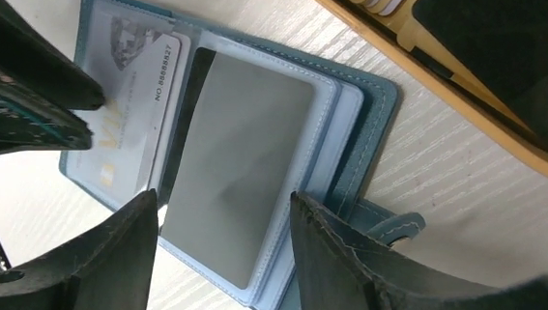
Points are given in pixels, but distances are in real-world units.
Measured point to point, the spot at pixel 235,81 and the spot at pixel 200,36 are 1.0 inches apart.
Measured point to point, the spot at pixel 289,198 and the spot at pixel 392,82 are 2.1 inches apart.
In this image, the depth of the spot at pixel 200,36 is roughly 6.6 inches.
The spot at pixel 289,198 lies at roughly 6.0 inches from the camera.
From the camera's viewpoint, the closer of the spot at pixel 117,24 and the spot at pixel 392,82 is the spot at pixel 392,82.
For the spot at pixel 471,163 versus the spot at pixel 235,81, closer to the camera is the spot at pixel 471,163.
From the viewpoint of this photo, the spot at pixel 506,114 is 4.5 inches away.
